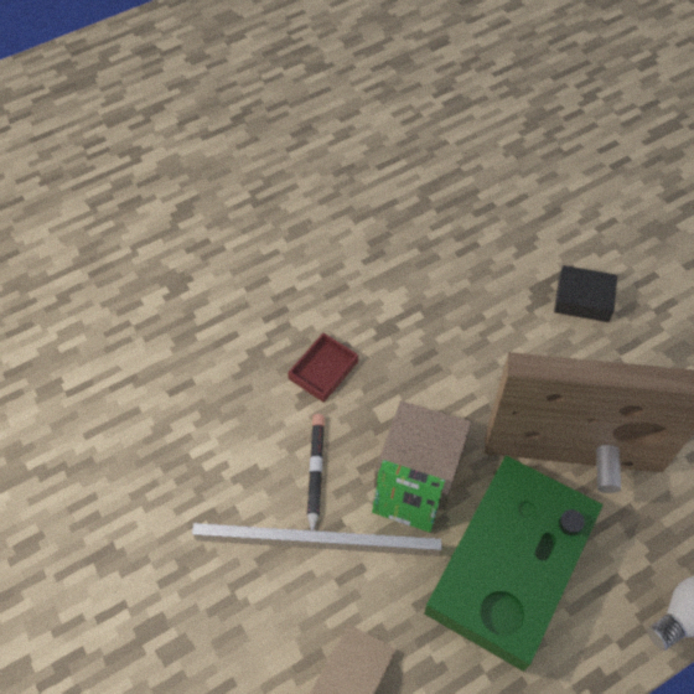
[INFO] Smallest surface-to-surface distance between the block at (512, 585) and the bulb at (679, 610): 83 millimeters
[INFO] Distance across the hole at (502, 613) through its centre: 42 millimeters
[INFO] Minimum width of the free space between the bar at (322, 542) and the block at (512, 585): 14 millimeters
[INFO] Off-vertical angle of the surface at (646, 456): 0 degrees
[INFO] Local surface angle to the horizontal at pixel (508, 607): 1 degree
